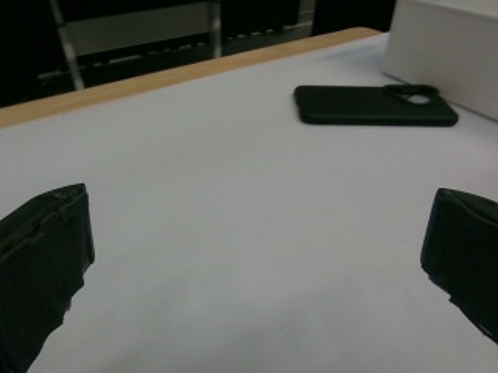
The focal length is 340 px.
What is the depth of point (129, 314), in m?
0.192
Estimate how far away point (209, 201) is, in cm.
26.5
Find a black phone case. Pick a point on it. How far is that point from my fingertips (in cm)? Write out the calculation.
Where the fingertips would meet: pixel (254, 209), depth ≈ 11.4 cm
Black phone case: pixel (396, 104), depth ≈ 36.2 cm
Ahead = object depth - fingertip depth = 36.2 - 11.4 = 24.8 cm
Right of the fingertips ≈ 17.4 cm
Down from the fingertips ≈ -9.6 cm
Total distance = sqrt(ahead^2 + right^2 + down^2) = sqrt(24.8^2 + 17.4^2 + (-9.6)^2) = 31.8 cm
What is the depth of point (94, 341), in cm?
18.1
